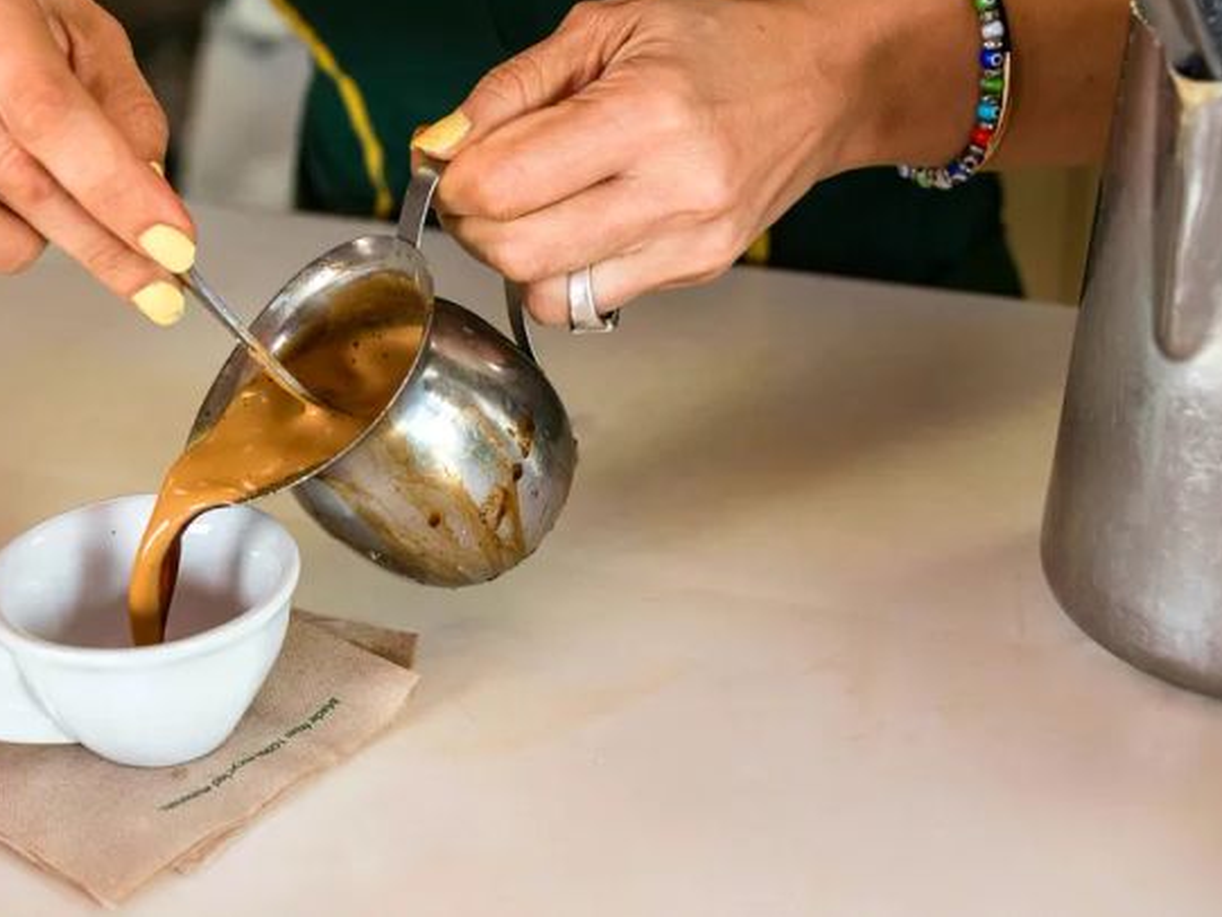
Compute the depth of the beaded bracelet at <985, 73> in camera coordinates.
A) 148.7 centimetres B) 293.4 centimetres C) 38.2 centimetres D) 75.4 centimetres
D
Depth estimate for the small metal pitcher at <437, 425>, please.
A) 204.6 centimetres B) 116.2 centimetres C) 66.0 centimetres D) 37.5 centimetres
C
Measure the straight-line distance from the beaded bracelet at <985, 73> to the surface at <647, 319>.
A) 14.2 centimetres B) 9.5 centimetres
A
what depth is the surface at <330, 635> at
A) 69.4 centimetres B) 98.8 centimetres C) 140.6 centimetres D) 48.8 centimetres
A
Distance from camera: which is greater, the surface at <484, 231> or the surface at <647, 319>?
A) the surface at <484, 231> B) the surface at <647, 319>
B
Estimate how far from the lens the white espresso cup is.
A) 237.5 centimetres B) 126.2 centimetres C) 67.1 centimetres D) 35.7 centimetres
C
